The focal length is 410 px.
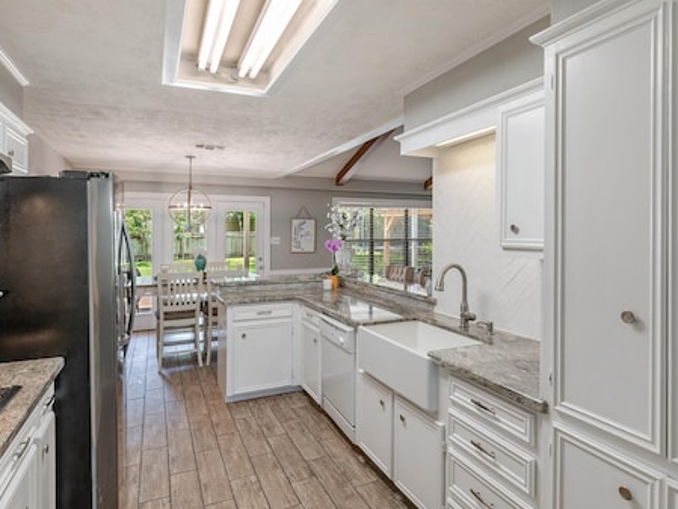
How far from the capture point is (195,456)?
111 inches

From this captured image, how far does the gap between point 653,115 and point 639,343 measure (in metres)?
0.62

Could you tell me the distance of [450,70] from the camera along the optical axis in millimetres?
2368

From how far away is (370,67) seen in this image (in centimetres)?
241

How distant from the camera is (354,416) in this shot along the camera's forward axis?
2.83 m

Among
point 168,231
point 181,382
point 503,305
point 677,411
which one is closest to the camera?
point 677,411

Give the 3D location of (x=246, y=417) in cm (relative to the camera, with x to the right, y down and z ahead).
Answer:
(-73, 129, 337)

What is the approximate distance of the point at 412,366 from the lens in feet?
6.68

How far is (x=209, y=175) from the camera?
6719 millimetres

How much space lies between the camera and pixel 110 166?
6.14 metres

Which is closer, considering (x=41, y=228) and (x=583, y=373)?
(x=583, y=373)

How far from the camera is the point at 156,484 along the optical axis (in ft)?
8.31

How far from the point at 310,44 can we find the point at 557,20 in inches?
46.3

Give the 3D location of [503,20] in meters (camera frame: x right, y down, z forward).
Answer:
(0.78, -1.11, 1.87)

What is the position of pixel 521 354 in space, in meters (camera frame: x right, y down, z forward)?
(0.87, 0.47, 1.96)

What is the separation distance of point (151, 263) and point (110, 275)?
485 centimetres

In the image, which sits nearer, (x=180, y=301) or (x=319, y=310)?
(x=319, y=310)

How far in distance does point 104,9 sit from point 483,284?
95.5 inches

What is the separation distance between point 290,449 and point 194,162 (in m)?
4.23

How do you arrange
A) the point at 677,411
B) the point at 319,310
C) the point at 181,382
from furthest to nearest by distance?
1. the point at 181,382
2. the point at 319,310
3. the point at 677,411

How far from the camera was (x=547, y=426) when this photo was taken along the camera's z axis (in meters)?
1.43

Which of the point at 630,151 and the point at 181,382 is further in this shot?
the point at 181,382

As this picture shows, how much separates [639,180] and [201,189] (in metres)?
6.48
